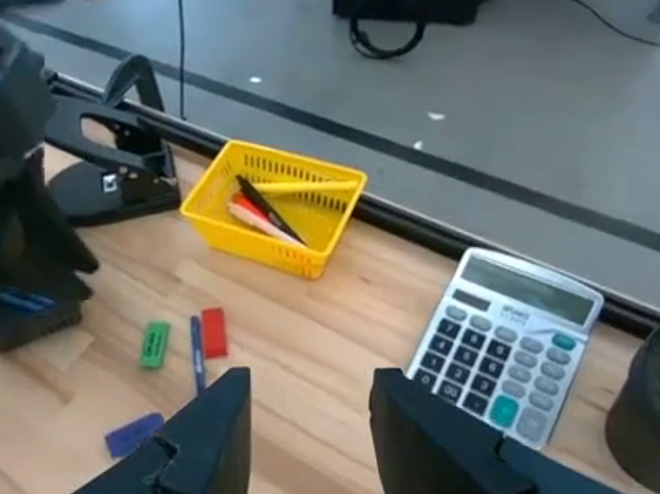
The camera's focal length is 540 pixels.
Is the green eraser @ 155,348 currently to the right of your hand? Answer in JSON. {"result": false}
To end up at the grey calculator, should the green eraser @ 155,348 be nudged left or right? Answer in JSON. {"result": "right"}
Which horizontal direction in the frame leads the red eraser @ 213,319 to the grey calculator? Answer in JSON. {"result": "right"}
